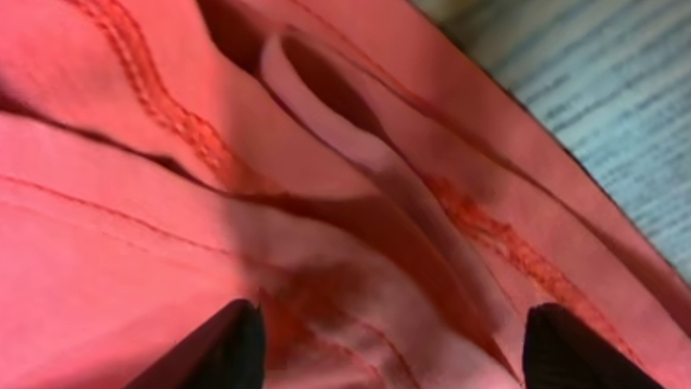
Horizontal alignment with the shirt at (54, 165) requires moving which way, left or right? Left
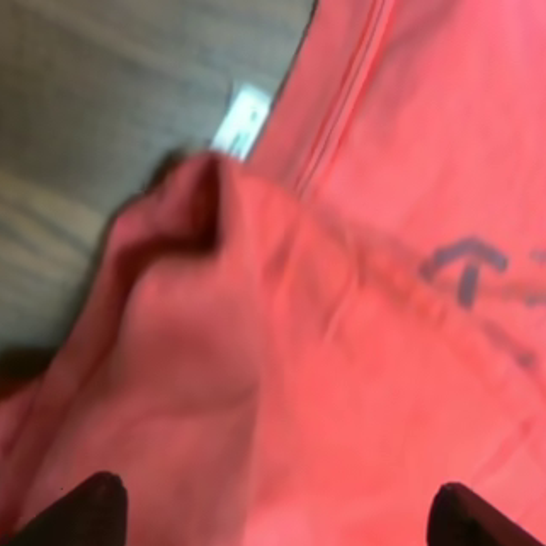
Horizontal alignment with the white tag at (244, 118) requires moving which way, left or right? Left
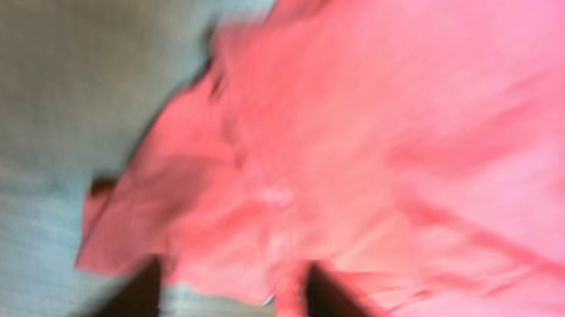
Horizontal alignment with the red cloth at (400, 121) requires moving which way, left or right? Right
